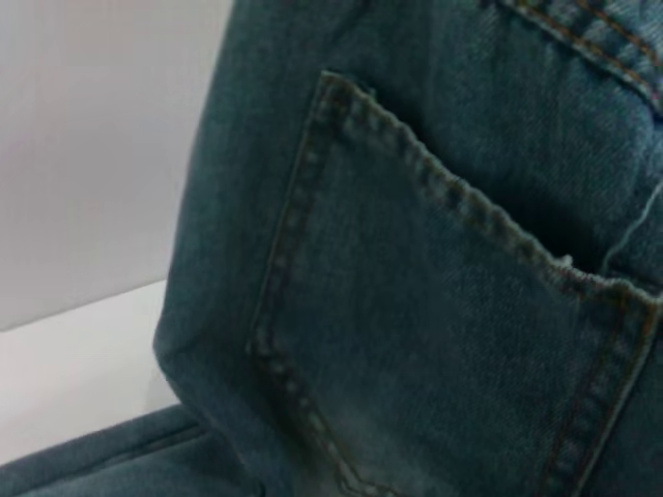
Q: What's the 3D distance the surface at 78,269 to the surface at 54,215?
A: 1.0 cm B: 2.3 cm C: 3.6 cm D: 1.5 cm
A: C
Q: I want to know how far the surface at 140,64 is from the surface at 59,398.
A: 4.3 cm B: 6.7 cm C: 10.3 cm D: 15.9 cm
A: D
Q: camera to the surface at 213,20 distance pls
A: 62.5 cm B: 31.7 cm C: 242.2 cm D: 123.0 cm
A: B
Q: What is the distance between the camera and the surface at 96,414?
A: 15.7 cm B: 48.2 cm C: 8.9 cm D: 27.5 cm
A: D
